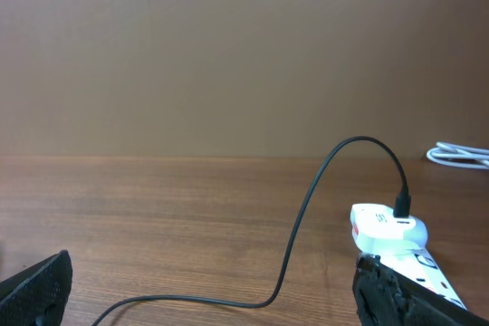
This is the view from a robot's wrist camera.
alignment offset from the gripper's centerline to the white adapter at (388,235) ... right 182 millimeters; down 125 millimeters
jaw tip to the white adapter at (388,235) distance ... 281 millimeters
